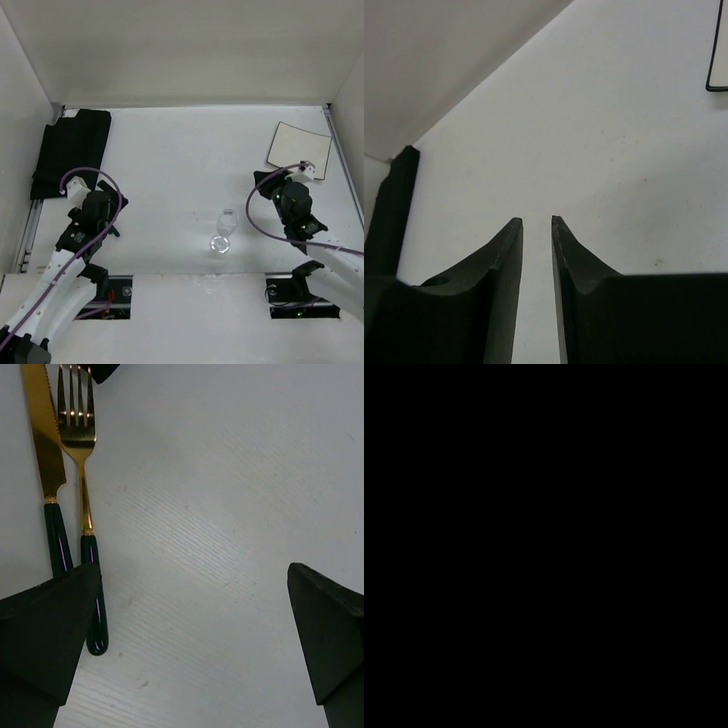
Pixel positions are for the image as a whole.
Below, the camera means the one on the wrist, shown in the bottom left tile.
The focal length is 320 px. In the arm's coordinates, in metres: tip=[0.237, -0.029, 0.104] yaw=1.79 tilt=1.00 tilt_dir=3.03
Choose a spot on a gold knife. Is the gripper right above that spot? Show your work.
Gold knife: pixel (42, 431)
Spot straight below the gripper: (140, 561)
Gap right in the image ≈ -0.067 m
Gap up in the image ≈ 0.087 m
Image right, in the arm's axes = (cos(yaw), sin(yaw)) = (cos(1.79), sin(1.79)) = (-0.217, 0.976)
Image up, in the arm's axes = (-sin(yaw), cos(yaw)) = (-0.976, -0.217)
Move = gap right · image right + gap up · image up = -0.067 · (-0.217, 0.976) + 0.087 · (-0.976, -0.217) = (-0.070, -0.084) m
Goal = tip + move = (0.237, -0.029) + (-0.070, -0.084) = (0.167, -0.113) m
Distance to move = √((-0.070)² + (-0.084)²) = 0.109 m
Lined up (within 0.02 m)? 0.109 ≥ 0.02, so no
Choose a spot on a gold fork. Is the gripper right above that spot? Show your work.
Gold fork: pixel (78, 440)
Spot straight below the gripper: (140, 561)
Gap right in the image ≈ -0.045 m
Gap up in the image ≈ 0.084 m
Image right, in the arm's axes = (cos(yaw), sin(yaw)) = (cos(1.79), sin(1.79)) = (-0.217, 0.976)
Image up, in the arm's axes = (-sin(yaw), cos(yaw)) = (-0.976, -0.217)
Move = gap right · image right + gap up · image up = -0.045 · (-0.217, 0.976) + 0.084 · (-0.976, -0.217) = (-0.072, -0.062) m
Goal = tip + move = (0.237, -0.029) + (-0.072, -0.062) = (0.165, -0.091) m
Distance to move = √((-0.072)² + (-0.062)²) = 0.095 m
Lined up (within 0.02 m)? 0.095 ≥ 0.02, so no
